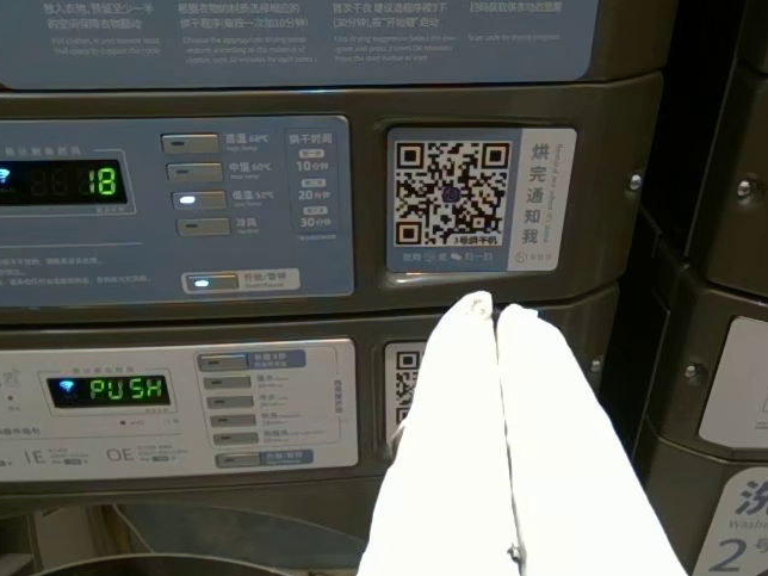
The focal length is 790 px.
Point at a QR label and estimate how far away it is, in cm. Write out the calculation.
Location: (451, 179)
Edges: (394, 193), (507, 193)
Size in pixels = 507 − 394 = 113 px
True size ≈ 6.1 cm
Depth = focal length × true size ÷ size in pixels = 790 × 6.1 ÷ 113 = 42.6 cm
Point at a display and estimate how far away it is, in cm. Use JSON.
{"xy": [22, 183], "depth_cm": 38.2}
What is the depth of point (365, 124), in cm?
38.8
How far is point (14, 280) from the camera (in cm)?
41.4
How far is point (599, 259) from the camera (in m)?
0.461
